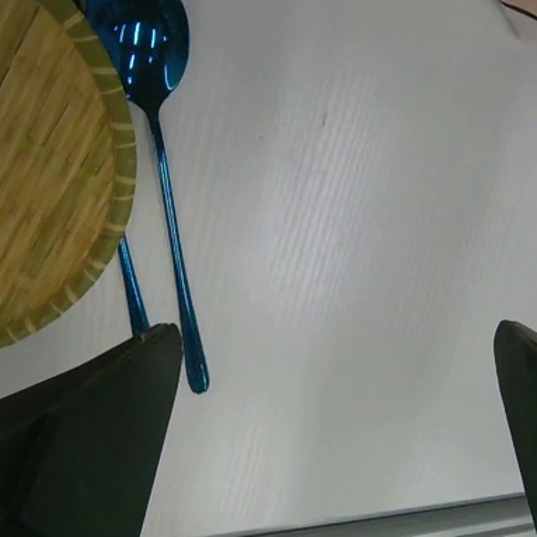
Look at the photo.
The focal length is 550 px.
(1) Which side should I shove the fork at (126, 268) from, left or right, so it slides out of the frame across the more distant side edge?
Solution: Left.
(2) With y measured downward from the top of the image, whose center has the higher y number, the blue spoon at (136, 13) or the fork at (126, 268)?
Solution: The fork.
